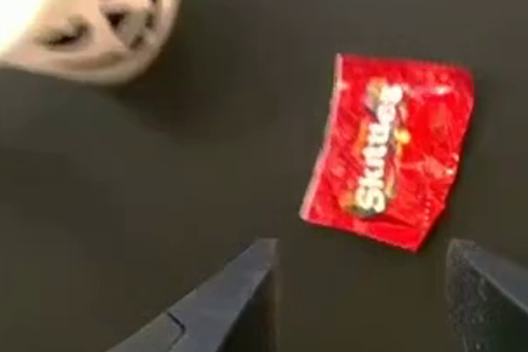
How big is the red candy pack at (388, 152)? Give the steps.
Real size ≈ 8.6 cm
Opposite edges: (369, 237), (411, 59)
Size in pixels = √((411 − 369)² + (237 − 59)²) = 183 px
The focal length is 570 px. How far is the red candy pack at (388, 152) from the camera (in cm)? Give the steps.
Depth = focal length × real size / size in pixels = 570 × 8.6 / 183 = 26.8 cm
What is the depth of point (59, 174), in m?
0.391
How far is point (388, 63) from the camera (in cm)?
27.0
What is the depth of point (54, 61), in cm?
33.6
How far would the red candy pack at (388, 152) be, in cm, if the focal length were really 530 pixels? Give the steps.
Depth = focal length × real size / size in pixels = 530 × 8.6 / 183 = 24.9 cm
